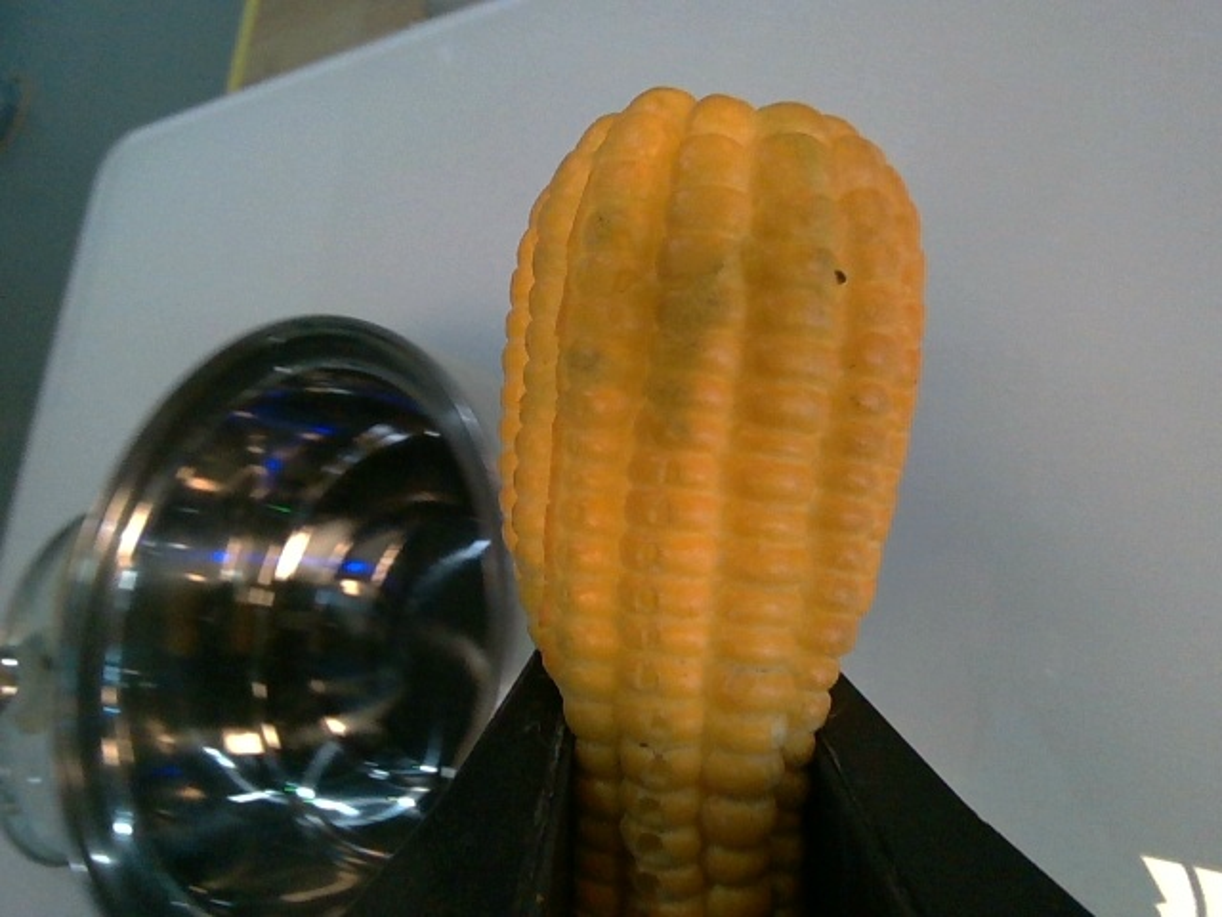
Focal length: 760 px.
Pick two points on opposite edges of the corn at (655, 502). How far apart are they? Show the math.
Actual size ≈ 4.0 cm
Edge pixels: (503, 493), (890, 518)
Apparent size = √((890 − 503)² + (518 − 493)²) = 388 px
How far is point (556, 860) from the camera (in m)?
0.066
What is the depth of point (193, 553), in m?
0.364
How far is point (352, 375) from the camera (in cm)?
34.2
